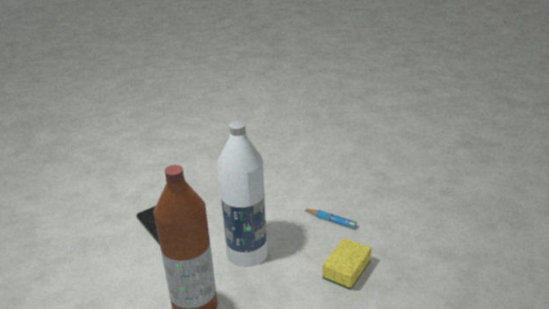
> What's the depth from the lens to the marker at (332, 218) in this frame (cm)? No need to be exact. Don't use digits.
One hundred twenty centimetres
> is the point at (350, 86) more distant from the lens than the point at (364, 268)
Yes
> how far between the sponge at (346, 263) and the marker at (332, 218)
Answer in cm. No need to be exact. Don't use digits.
Seventeen centimetres
